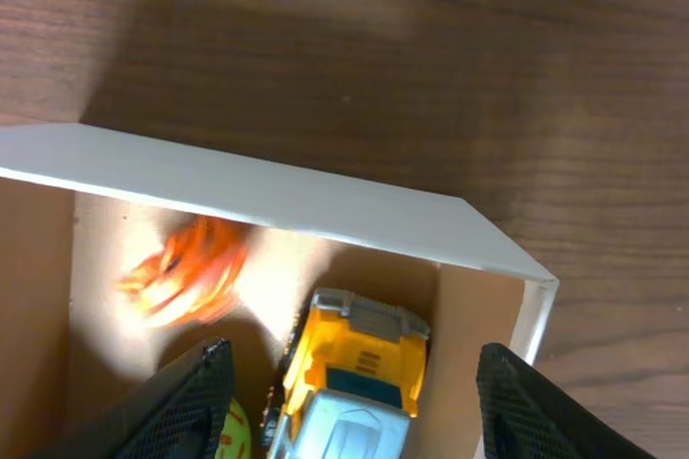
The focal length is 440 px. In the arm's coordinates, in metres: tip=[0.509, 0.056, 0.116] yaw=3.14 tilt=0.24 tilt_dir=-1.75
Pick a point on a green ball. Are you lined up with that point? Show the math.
Green ball: pixel (241, 438)
Going straight down, the gripper lands at: (343, 236)
Error right in the picture ~ -0.049 m
Error up in the picture ~ -0.091 m
Picture right, in the arm's axes = (cos(yaw), sin(yaw)) = (cos(3.14), sin(3.14)) = (-1.000, 0.002)
Picture up, in the arm's axes = (-sin(yaw), cos(yaw)) = (-0.002, -1.000)
Move = error right * picture right + error up * picture up = -0.049 * (-1.000, 0.002) + (-0.091) * (-0.002, -1.000) = (0.049, 0.091) m
Target = tip + move = (0.509, 0.056) + (0.049, 0.091) = (0.558, 0.147) m
Length of the move = sqrt(0.049**2 + 0.091**2) = 0.103 m
Lined up (within 0.02 m)? 0.103 >= 0.02, so no
